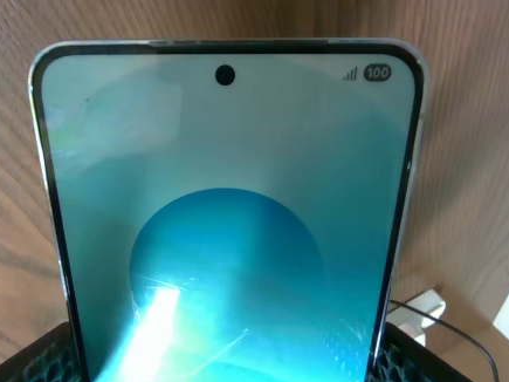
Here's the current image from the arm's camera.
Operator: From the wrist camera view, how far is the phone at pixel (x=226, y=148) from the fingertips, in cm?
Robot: Right now, the phone at pixel (x=226, y=148) is 5.1 centimetres from the gripper tips.
